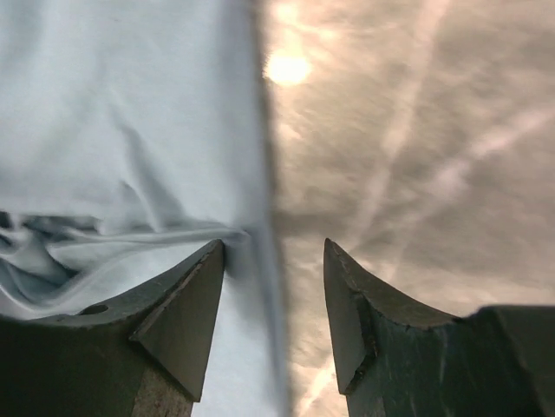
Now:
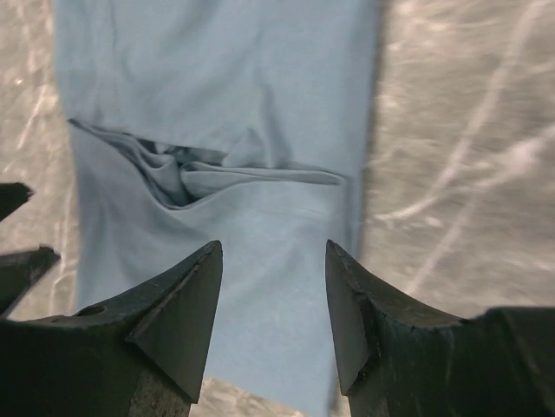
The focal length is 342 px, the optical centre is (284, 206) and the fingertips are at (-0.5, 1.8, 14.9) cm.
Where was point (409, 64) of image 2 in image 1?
[305, 84]
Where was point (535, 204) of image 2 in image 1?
[471, 234]
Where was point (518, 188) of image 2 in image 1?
[450, 219]
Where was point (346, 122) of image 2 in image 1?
[237, 164]
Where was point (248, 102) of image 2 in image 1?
[112, 153]
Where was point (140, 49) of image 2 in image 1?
out of view
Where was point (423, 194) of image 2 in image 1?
[347, 235]
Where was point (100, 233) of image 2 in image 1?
out of view
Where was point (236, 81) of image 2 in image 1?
[89, 126]
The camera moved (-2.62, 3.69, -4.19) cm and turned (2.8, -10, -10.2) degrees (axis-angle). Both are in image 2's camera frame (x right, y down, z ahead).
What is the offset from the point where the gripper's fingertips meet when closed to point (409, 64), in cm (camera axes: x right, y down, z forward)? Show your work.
In image 1: (305, 84)
Lens distortion: small
Corrected for the turn = (305, 84) rotated by (-2.8, 10, 10.2) degrees = (385, 110)
Shift in y = 110 - 64 = 46 px
Pixels from centre = 110 - 206 = -96 px
Depth = (focal length * move down - pixels from centre * move ahead) / shift = (342 * 3.69 - (-96) * (-4.19)) / 46 = (1261.98 - 402.24) / 46 = 859.74 / 46 = 18.7 cm
Right of the camera = (x - centre x) * depth / focal length = (409 - 284) * 18.7 / 342 = 6.8 cm
Down from the camera = (y - centre y) * depth / focal length = (64 - 206) * 18.7 / 342 = -7.8 cm
From the fingertips = (right, down, depth) - fingertips = (6.8, -7.8, 18.7) - (-0.5, 1.8, 14.9) = (7.3, -9.6, 3.8) cm
Is that point where the fingertips would close? no
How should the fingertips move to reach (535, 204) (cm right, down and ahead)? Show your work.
In image 1: (471, 234)
Lens distortion: small
Corrected for the turn = (471, 234) rotated by (-2.8, 10, 10.2) degrees = (548, 298)
Shift in y = 298 - 204 = 94 px
Pixels from centre = 298 - 206 = 92 px
Depth = (focal length * move down - pixels from centre * move ahead) / shift = (342 * 3.69 - 92 * (-4.19)) / 94 = (1261.98 - (-385.48)) / 94 = 1647.46 / 94 = 17.5 cm
Right of the camera = (x - centre x) * depth / focal length = (535 - 284) * 17.5 / 342 = 12.8 cm
Down from the camera = (y - centre y) * depth / focal length = (204 - 206) * 17.5 / 342 = -0.1 cm
From the fingertips = (right, down, depth) - fingertips = (12.8, -0.1, 17.5) - (-0.5, 1.8, 14.9) = (13.3, -1.9, 2.6) cm
Is that point where the fingertips would close? no
